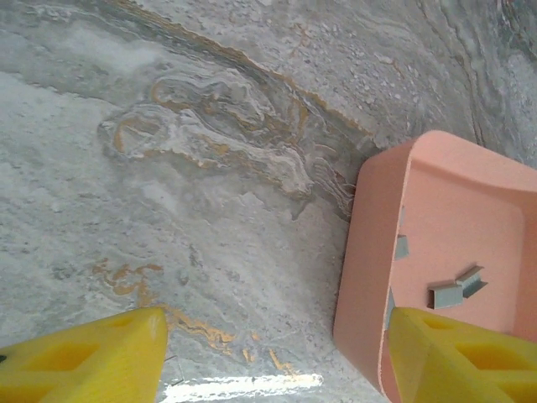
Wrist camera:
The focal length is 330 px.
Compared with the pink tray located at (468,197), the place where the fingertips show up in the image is lower.
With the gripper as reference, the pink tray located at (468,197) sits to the right.
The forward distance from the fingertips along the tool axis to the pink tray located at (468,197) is 14 centimeters.
